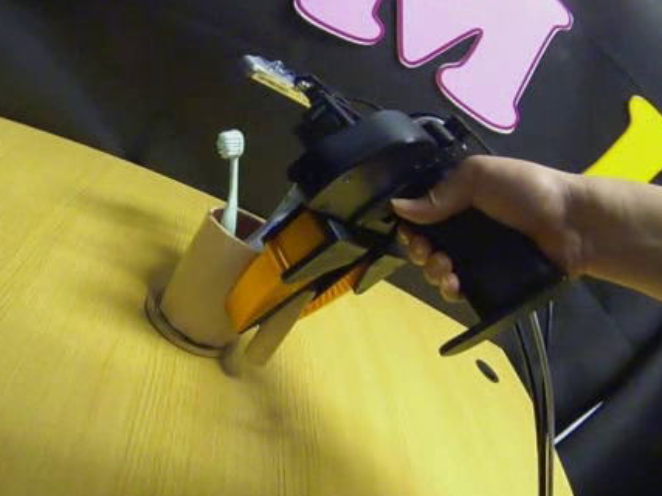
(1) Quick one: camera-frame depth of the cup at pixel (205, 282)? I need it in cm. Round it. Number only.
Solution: 35
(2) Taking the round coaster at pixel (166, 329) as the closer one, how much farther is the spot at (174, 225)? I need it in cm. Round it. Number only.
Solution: 19
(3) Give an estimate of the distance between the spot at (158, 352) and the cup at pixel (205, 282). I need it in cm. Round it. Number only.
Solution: 7
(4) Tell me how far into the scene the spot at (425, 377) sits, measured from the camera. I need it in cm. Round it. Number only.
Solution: 59
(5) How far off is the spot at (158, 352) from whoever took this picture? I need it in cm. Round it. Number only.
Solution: 34
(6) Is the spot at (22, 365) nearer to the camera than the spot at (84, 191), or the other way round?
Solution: spot at (22, 365)
